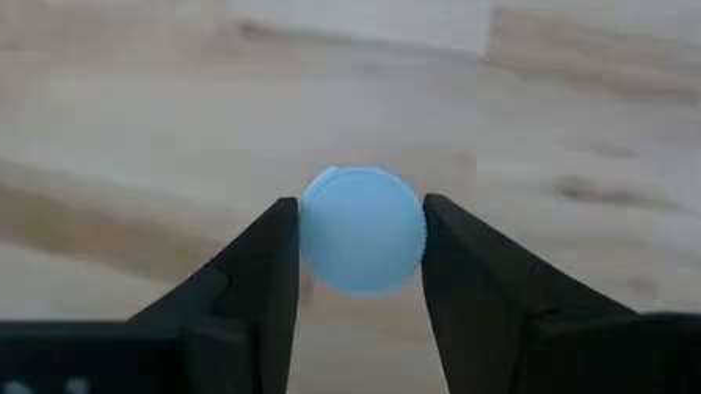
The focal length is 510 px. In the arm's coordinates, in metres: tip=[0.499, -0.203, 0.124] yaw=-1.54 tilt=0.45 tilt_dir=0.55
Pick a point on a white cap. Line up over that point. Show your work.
White cap: at (361, 229)
Going straight down, the gripper lands at: (352, 219)
Gap right in the image ~ 0.003 m
Gap up in the image ~ 0.000 m
Image right, in the arm's axes = (cos(yaw), sin(yaw)) = (cos(-1.54), sin(-1.54)) = (0.031, -1.000)
Image up, in the arm's axes = (-sin(yaw), cos(yaw)) = (1.000, 0.031)
Move = gap right * image right + gap up * image up = 0.003 * (0.031, -1.000) + 0.000 * (1.000, 0.031) = (0.000, -0.003) m
New position = tip + move = (0.499, -0.203) + (0.000, -0.003) = (0.499, -0.206) m
Length of the move = sqrt(0.000**2 + (-0.003)**2) = 0.003 m
Lined up before the move (within 0.02 m)? 0.003 < 0.02, so yes
